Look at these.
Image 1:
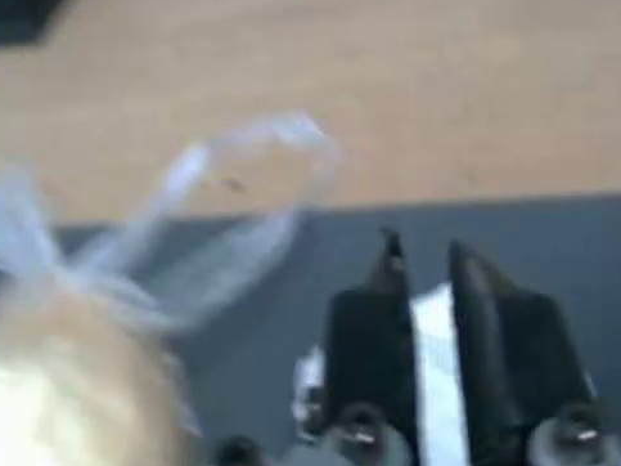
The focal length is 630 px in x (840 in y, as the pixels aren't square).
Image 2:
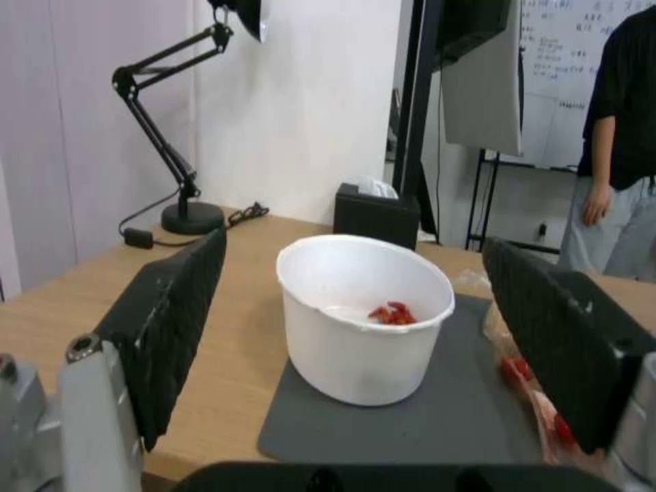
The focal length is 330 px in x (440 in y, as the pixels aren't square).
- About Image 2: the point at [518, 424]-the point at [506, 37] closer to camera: point at [518, 424]
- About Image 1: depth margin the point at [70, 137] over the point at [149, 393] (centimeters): 15.7
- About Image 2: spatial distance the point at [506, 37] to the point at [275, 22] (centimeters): 121.9
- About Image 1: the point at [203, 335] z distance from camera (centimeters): 23.5
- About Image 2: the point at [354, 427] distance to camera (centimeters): 36.4
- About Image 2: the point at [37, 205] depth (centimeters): 94.5
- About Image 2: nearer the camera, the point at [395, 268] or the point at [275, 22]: point at [395, 268]
